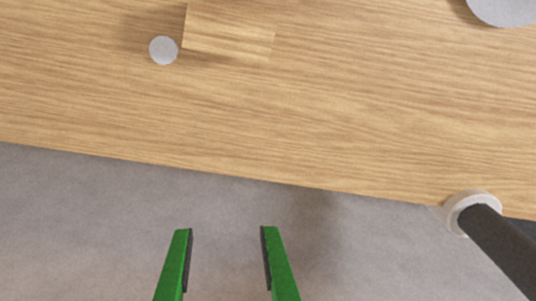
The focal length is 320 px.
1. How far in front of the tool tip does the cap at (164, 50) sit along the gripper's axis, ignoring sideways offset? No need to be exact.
Something like 14 inches.
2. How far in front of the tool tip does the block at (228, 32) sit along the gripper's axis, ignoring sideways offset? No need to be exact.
Something like 11 inches.
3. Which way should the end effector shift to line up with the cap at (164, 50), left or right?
That's left.
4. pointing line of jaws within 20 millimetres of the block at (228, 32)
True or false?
False.
